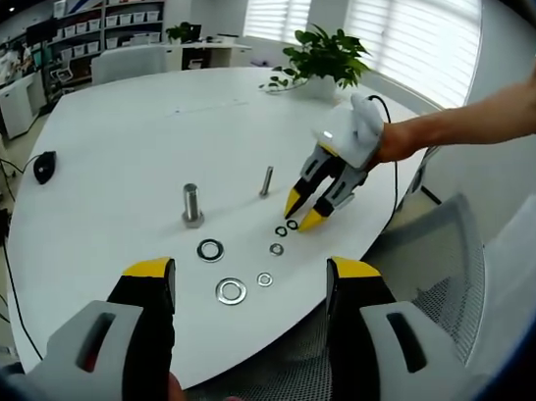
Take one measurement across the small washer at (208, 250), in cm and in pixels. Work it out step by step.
Real size ≈ 3.6 cm
Edge pixels: (196, 250), (223, 250)
Size in the image = 223 - 196 = 27 px
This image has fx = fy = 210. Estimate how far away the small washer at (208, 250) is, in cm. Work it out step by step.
Depth = focal length · real size / size in the image = 210 · 3.6 / 27 = 28.0 cm
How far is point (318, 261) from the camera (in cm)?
26.3
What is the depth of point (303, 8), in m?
2.447
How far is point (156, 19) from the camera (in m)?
3.294
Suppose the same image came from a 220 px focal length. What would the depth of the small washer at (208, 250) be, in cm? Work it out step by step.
Depth = focal length · real size / size in the image = 220 · 3.6 / 27 = 29.3 cm
